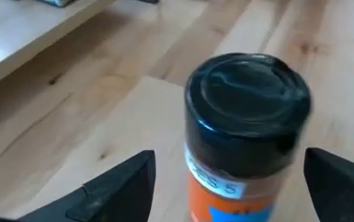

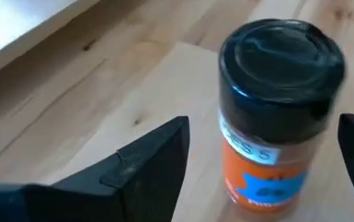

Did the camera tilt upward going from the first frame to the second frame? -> no
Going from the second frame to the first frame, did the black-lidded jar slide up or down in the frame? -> down
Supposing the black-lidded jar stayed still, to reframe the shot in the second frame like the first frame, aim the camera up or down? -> up
